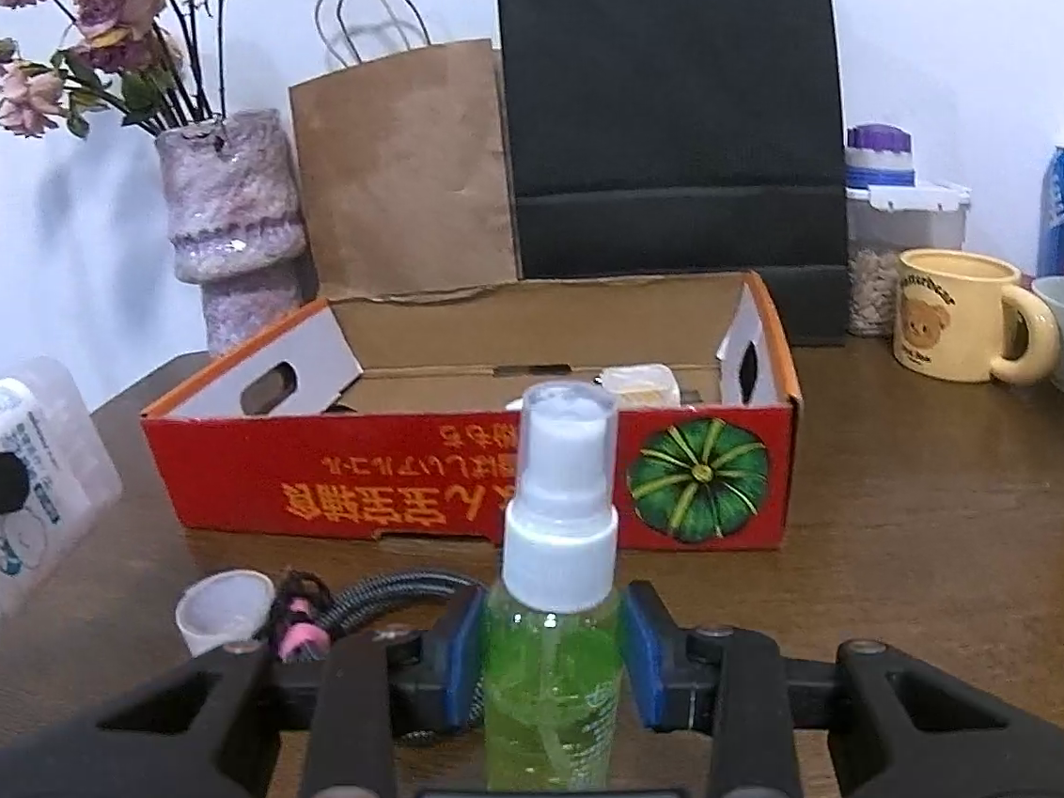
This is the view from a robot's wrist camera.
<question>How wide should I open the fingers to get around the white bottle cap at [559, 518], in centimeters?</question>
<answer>1.7 cm, roughly.</answer>
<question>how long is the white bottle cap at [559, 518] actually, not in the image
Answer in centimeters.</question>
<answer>It measures roughly 4.1 cm.</answer>
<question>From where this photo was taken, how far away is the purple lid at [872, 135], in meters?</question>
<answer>The depth is 0.459 m.</answer>
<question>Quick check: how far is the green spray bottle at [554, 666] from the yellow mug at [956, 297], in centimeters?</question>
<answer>I'd say 41.8 cm.</answer>
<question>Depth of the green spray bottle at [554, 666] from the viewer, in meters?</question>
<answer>0.122 m or so.</answer>
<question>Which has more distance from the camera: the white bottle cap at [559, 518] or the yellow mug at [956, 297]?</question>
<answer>The yellow mug is the farther one.</answer>
